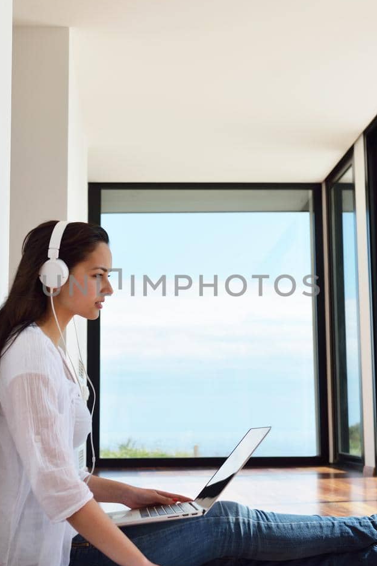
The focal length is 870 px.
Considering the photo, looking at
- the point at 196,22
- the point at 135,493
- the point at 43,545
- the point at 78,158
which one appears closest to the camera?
the point at 43,545

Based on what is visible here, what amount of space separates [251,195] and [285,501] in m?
3.79

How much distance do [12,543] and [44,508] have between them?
177 mm

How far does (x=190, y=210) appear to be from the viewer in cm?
741

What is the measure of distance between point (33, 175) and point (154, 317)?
9.66 feet

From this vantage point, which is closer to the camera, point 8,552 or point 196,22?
point 8,552

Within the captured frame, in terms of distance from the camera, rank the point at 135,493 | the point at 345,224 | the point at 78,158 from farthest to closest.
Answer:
the point at 345,224
the point at 78,158
the point at 135,493

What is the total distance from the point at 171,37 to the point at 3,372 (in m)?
3.27

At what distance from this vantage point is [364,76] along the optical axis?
521 centimetres

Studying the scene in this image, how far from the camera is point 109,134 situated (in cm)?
619

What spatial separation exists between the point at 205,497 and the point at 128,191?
5.45 m

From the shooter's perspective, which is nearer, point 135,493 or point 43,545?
point 43,545

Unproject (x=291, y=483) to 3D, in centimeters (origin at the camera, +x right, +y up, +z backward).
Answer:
(62, -121, -527)

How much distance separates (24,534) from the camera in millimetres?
1750

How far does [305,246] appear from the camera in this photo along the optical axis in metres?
7.50

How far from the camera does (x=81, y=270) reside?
1.96 m

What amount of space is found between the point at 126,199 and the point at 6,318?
555 cm

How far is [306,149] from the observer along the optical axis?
6.62 metres

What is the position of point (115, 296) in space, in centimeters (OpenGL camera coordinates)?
(-60, -11, -717)

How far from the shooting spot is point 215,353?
7.22 m

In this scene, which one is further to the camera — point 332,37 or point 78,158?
point 78,158

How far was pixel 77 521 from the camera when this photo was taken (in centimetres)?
162

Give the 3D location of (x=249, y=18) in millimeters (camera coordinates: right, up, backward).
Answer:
(311, 1347, -4440)
